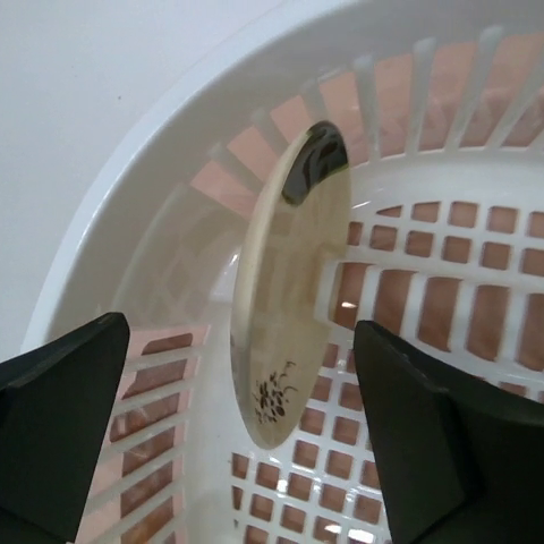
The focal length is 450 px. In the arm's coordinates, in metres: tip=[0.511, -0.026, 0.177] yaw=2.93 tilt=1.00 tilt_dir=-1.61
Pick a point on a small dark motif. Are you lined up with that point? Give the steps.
Small dark motif: at (273, 397)
Where the gripper would land if it went straight down: (237, 325)
Gap right in the picture ≈ 0.000 m
Gap up in the picture ≈ -0.032 m
Picture right, in the arm's axes = (cos(yaw), sin(yaw)) = (cos(2.93), sin(2.93)) = (-0.978, 0.210)
Picture up, in the arm's axes = (-sin(yaw), cos(yaw)) = (-0.210, -0.978)
Move = gap right × picture right + gap up × picture up = 0.000 × (-0.978, 0.210) + (-0.032) × (-0.210, -0.978) = (0.007, 0.031) m
Target = tip + move = (0.511, -0.026) + (0.007, 0.031) = (0.518, 0.005) m
Length of the move = √(0.007² + 0.031²) = 0.032 m
Lined up (within 0.02 m)? 0.032 ≥ 0.02, so no
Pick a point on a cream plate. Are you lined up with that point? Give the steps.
Cream plate: at (286, 295)
Where the gripper would land if it went straight down: (237, 325)
Gap right in the picture ≈ 0.006 m
Gap up in the picture ≈ 0.014 m
Picture right, in the arm's axes = (cos(yaw), sin(yaw)) = (cos(2.93), sin(2.93)) = (-0.978, 0.210)
Picture up, in the arm's axes = (-sin(yaw), cos(yaw)) = (-0.210, -0.978)
Move = gap right × picture right + gap up × picture up = 0.006 × (-0.978, 0.210) + 0.014 × (-0.210, -0.978) = (-0.009, -0.012) m
Target = tip + move = (0.511, -0.026) + (-0.009, -0.012) = (0.502, -0.038) m
Length of the move = √((-0.009)² + (-0.012)²) = 0.015 m
Lined up (within 0.02 m)? 0.015 < 0.02, so yes
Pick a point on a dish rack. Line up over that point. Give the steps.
Dish rack: at (438, 68)
Where the gripper would land if it went straight down: (237, 325)
Gap right in the picture ≈ 0.071 m
Gap up in the picture ≈ 0.100 m
Picture right, in the arm's axes = (cos(yaw), sin(yaw)) = (cos(2.93), sin(2.93)) = (-0.978, 0.210)
Picture up, in the arm's axes = (-sin(yaw), cos(yaw)) = (-0.210, -0.978)
Move = gap right × picture right + gap up × picture up = 0.071 × (-0.978, 0.210) + 0.100 × (-0.210, -0.978) = (-0.090, -0.083) m
Target = tip + move = (0.511, -0.026) + (-0.090, -0.083) = (0.421, -0.109) m
Length of the move = √((-0.090)² + (-0.083)²) = 0.122 m
Lined up before the move (within 0.02 m)? 0.122 ≥ 0.02, so no
